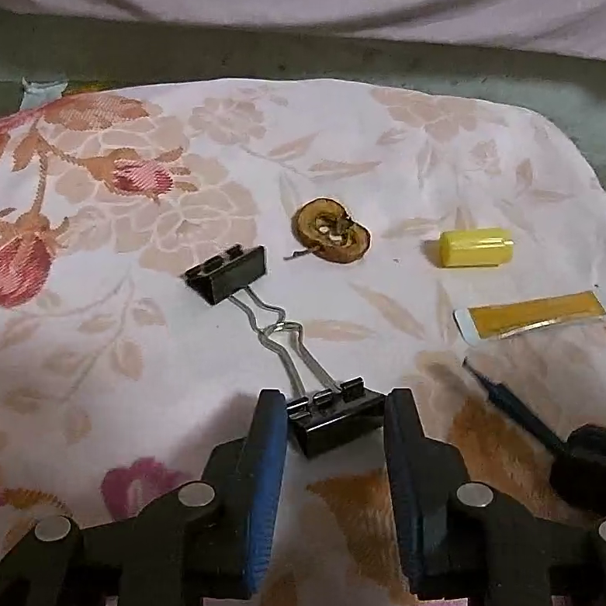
Q: A helper must lay a rope straight from the camera to one object. Which requires the longest rope, the black binder clip or the yellow cylinder near (x=474, y=248)?
A: The yellow cylinder
Q: After turning the image a quarter turn counterclockwise, would the yellow sachet near (x=533, y=313) sit below or above the black binder clip?
A: Above
Q: If the photo were flipped vertically, which side would the floral cloth near (x=16, y=381) be on, left or right?
A: Left
Q: Would someone who claims the yellow sachet near (x=533, y=313) lies right of the image centre be mistaken?
A: No
Q: Suppose the lens is sharp at the distance of the black binder clip. Is the yellow sachet near (x=533, y=313) blurry from being in front of the focus or behind the focus?
A: Behind the focus
